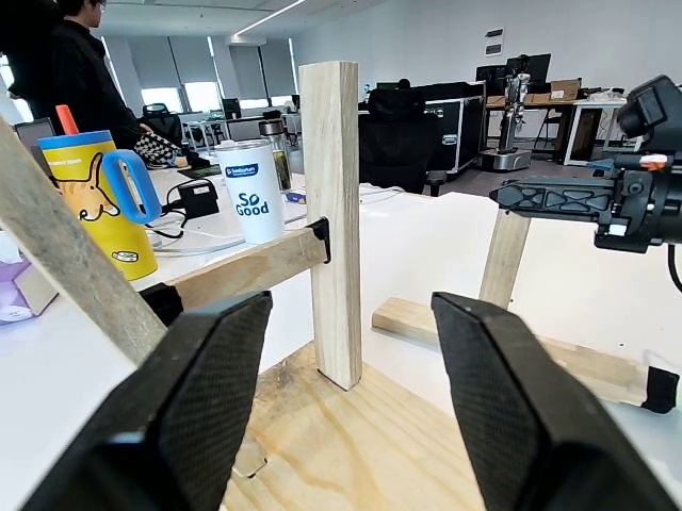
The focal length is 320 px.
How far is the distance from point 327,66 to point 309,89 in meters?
0.02

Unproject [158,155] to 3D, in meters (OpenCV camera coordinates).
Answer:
(-0.884, -0.568, 1.511)

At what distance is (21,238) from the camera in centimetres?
10.1

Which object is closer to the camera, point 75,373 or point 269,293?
point 269,293

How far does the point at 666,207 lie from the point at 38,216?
0.30 meters

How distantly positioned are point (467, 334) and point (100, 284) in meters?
0.13

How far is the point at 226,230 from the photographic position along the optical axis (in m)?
0.67

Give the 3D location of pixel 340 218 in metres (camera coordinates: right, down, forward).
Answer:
(-0.005, -0.038, 0.207)

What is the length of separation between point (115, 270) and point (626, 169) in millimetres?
275

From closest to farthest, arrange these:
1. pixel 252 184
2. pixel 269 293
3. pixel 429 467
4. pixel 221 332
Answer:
pixel 221 332, pixel 269 293, pixel 429 467, pixel 252 184

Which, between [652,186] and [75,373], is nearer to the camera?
[652,186]

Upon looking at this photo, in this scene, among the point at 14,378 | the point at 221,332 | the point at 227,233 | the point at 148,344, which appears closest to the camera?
the point at 221,332

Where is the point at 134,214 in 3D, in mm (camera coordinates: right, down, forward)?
(-304, -90, 462)

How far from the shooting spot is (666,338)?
29.8cm

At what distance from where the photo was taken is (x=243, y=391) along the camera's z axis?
81 millimetres

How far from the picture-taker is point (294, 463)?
0.637ft

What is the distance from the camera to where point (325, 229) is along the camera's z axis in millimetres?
213

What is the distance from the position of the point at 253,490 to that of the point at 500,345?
0.18m

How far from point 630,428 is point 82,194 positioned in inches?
24.63

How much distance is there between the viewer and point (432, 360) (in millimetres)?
293

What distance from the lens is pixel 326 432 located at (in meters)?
0.21

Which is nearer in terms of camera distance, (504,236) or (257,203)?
(504,236)

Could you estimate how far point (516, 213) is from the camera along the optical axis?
0.800 ft
